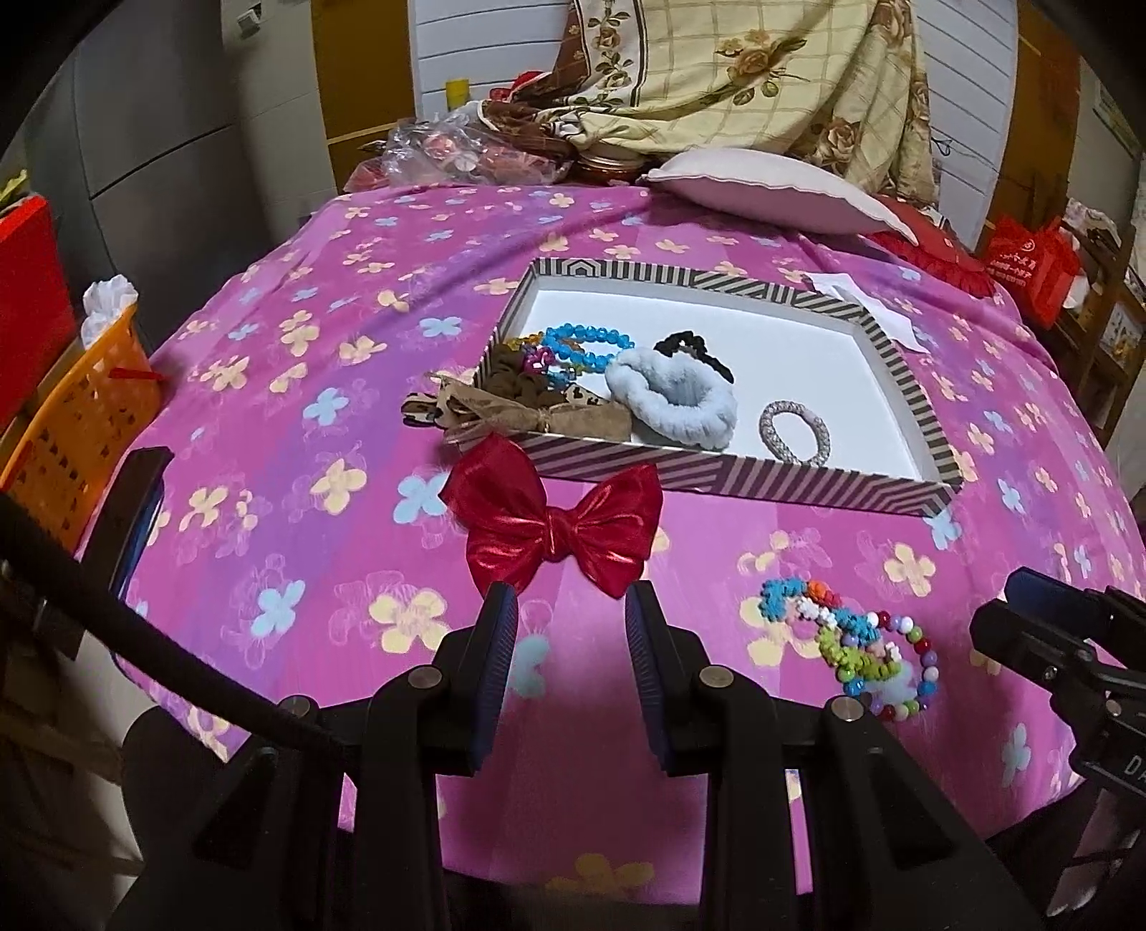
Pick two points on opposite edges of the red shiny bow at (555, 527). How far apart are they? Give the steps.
Physical span ≈ 10.6 cm
Opposite edges: (445, 505), (651, 547)
Span in pixels = √((651 - 445)² + (547 - 505)²) = 210 px
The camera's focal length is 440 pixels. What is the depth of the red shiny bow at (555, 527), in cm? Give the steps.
Depth = focal length × physical span / span in pixels = 440 × 10.6 / 210 = 22.2 cm
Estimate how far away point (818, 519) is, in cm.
24.0
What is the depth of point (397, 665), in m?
0.19
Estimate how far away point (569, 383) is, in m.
0.30
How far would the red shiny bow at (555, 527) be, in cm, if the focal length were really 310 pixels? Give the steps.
Depth = focal length × physical span / span in pixels = 310 × 10.6 / 210 = 15.6 cm
